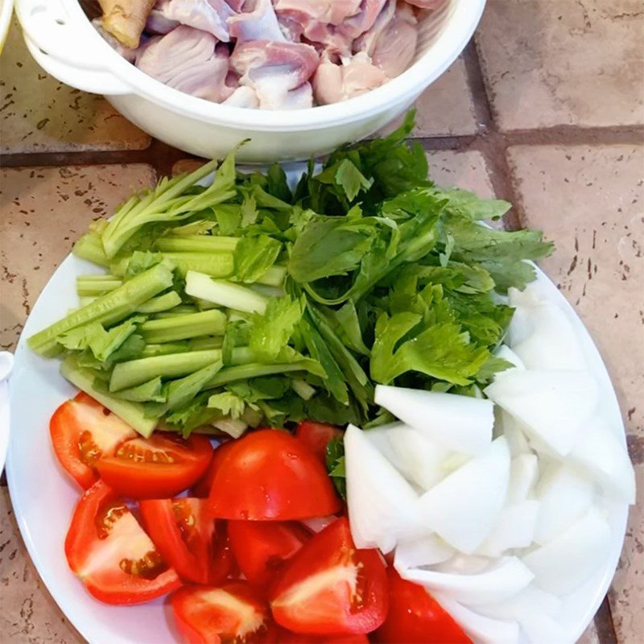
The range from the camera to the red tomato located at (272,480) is 62.2 centimeters.
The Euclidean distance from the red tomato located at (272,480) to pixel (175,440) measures 6.8 centimeters.
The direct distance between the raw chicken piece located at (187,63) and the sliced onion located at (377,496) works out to 25.6 centimeters.
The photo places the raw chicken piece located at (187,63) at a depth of 68.4 centimeters.
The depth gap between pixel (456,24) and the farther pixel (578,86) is 16.4 centimeters.
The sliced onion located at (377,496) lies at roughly 61.3 centimeters from the camera.
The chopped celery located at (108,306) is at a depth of 65.5 centimeters.
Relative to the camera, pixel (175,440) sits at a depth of 66.2 centimeters.
